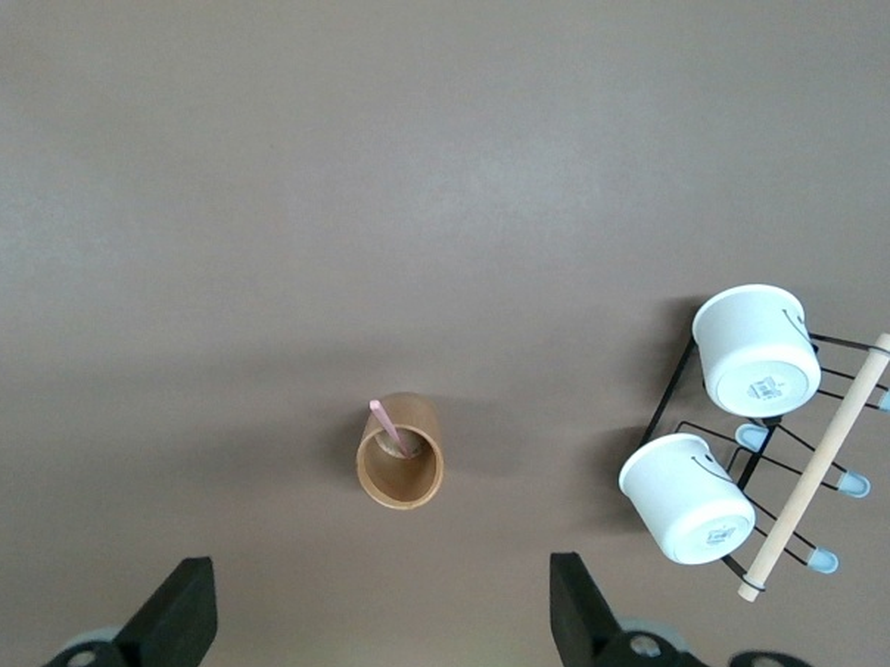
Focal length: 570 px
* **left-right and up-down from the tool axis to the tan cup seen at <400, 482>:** 0.7 centimeters left, then 10.9 centimeters down.
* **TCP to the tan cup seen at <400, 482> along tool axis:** 38.5 centimeters.
